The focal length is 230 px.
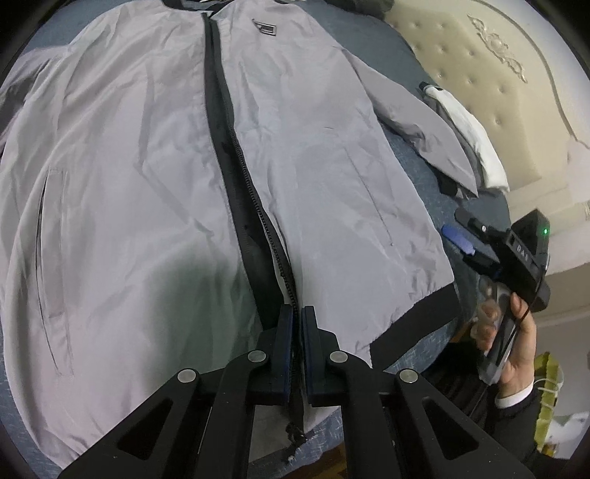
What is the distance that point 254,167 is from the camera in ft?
0.534

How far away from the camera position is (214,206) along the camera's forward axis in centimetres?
14.6

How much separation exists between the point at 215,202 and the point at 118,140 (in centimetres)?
10.1

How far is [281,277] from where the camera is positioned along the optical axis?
0.485 ft

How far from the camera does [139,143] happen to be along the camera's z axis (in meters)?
0.131

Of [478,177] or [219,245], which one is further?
[478,177]

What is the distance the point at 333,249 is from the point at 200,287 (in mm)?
100

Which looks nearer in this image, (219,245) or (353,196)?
(219,245)

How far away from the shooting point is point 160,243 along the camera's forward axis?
0.409 feet

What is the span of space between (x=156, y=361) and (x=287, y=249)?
111 millimetres

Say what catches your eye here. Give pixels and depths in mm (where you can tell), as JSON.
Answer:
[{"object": "light grey zip jacket", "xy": [129, 184], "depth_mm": 122}, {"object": "padded headboard", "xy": [479, 73]}]

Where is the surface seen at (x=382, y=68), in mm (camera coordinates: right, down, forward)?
(221, -469, 405)

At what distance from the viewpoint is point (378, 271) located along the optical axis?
0.602 ft

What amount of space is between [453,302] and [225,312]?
24.7 centimetres

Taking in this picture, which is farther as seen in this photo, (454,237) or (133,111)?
(454,237)

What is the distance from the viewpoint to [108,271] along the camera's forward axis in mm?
103

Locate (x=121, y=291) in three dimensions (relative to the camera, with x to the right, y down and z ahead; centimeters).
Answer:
(-10.1, 2.2, 10.4)

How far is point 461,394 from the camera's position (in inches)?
8.60
